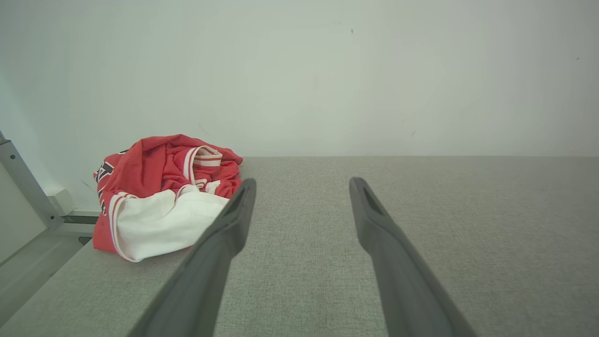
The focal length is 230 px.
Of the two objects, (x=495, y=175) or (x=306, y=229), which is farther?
(x=495, y=175)

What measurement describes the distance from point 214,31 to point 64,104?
49.7 cm

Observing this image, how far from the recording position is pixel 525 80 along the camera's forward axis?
53.1 centimetres

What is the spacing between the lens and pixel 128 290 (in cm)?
22.6

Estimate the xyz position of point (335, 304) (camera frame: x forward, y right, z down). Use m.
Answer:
(0.203, 0.033, 0.115)

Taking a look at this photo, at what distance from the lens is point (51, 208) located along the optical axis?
2.308 feet

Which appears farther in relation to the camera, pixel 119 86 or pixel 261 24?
pixel 119 86

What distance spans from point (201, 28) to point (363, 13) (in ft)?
1.218

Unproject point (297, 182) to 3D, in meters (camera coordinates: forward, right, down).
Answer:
(0.372, -0.004, 0.007)

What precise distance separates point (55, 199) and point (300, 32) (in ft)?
3.045

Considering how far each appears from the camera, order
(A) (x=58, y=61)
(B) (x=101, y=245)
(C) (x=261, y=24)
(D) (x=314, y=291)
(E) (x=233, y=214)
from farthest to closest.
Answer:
(A) (x=58, y=61) → (C) (x=261, y=24) → (B) (x=101, y=245) → (D) (x=314, y=291) → (E) (x=233, y=214)

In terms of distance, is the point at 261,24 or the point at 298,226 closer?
the point at 298,226

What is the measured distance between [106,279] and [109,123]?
22.71 inches

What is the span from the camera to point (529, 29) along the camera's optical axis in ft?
1.587

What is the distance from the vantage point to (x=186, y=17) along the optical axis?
508 millimetres

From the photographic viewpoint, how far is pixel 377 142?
2.029 ft

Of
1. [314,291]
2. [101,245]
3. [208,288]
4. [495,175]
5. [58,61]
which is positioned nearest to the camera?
[208,288]

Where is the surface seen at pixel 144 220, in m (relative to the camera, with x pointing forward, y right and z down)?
(0.232, -0.161, 0.043)

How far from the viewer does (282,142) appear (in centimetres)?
63.2

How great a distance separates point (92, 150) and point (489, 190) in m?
0.987

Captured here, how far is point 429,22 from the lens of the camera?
0.492 meters

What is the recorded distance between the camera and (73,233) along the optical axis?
0.722 metres

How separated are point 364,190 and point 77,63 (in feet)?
2.707
